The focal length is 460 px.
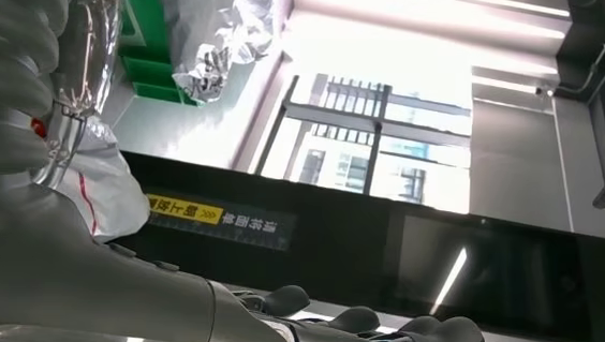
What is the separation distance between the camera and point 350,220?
0.57 m

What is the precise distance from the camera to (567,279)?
509mm

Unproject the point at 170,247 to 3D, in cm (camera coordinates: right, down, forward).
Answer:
(-15.2, 9.0, 55.6)

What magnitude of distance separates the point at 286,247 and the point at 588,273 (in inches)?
14.37

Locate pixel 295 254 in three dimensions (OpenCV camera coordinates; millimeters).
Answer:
(-7, 99, 545)

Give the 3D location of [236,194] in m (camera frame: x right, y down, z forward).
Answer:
(-0.081, 0.031, 0.597)

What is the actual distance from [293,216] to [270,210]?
0.03m

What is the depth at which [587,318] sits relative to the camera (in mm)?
480

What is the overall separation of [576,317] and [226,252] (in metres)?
0.41

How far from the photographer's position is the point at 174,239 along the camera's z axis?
22.13 inches

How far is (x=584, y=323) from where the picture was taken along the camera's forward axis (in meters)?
0.48

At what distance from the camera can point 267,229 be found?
1.857ft

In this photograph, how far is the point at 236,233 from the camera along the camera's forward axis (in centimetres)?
56.5

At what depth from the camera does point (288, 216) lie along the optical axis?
0.58m

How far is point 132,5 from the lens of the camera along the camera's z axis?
2.168 feet
